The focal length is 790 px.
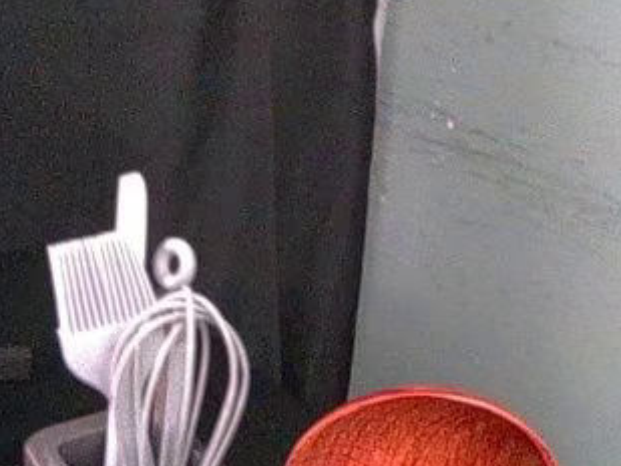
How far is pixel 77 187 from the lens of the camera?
87.2cm

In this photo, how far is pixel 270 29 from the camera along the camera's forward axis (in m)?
0.87

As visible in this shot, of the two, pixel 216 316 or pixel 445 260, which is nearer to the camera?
pixel 216 316

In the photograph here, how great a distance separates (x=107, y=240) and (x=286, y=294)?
2.393ft

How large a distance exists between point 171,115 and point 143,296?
24.31 inches

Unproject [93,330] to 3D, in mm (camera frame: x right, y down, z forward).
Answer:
(-75, 34, 281)

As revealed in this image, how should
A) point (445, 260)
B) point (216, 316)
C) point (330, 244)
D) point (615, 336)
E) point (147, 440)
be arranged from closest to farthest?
point (216, 316) → point (147, 440) → point (615, 336) → point (445, 260) → point (330, 244)

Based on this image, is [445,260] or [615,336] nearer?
[615,336]

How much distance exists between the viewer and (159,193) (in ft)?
3.00

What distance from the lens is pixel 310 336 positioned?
1016mm

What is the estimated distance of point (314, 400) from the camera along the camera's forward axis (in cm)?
105.3

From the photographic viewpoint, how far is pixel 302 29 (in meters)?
0.88

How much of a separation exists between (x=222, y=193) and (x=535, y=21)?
40.6 centimetres

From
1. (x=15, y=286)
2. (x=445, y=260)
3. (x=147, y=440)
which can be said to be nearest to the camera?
(x=147, y=440)

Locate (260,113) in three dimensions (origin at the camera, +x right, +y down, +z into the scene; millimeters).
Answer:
(-56, -137, 912)

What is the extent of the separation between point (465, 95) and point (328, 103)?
163 millimetres

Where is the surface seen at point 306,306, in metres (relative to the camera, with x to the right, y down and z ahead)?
(-0.004, 0.093, 1.003)

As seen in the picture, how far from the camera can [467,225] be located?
0.86m

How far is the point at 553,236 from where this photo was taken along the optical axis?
778mm

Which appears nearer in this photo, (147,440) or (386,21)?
(147,440)

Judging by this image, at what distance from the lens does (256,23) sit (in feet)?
2.85

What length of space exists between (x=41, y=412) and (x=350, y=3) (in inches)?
21.06

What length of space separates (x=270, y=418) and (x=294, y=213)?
0.36 metres
